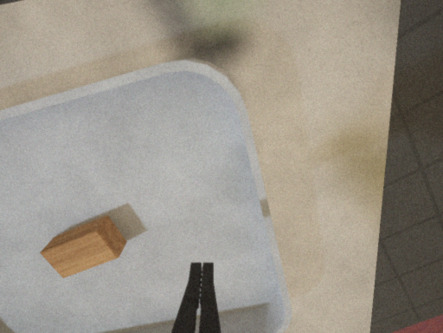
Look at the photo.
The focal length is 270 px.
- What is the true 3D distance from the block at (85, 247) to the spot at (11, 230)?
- roughly 2.8 inches
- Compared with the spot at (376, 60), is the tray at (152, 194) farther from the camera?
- yes
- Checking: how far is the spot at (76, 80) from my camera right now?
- roughly 6.6 inches
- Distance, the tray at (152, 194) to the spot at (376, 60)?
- roughly 6.7 inches
